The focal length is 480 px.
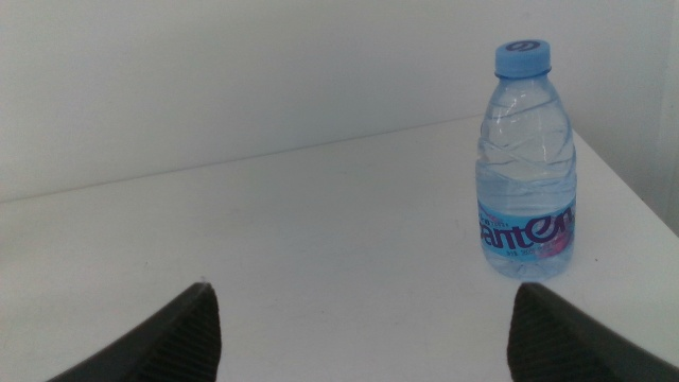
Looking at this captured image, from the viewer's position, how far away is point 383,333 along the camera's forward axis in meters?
0.336

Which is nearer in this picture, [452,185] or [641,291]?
[641,291]

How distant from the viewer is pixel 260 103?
1.996 feet

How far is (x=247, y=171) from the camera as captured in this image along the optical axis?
61.1cm

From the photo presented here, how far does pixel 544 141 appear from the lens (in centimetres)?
29.2

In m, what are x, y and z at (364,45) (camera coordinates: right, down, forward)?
(0.038, -0.175, 0.566)

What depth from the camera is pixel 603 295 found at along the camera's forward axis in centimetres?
32.7

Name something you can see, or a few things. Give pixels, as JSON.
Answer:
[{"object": "upright water bottle", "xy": [527, 159]}]

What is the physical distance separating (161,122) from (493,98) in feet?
1.513

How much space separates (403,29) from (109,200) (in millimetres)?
423

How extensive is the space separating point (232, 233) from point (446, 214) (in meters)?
0.213

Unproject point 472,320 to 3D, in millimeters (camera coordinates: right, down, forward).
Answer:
(96, 88, 331)

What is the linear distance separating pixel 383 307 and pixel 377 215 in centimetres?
12.4

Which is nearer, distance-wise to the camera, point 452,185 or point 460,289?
point 460,289

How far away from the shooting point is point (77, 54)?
0.582 metres

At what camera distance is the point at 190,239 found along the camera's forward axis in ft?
1.628

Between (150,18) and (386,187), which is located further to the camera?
(150,18)

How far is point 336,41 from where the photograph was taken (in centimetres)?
56.5
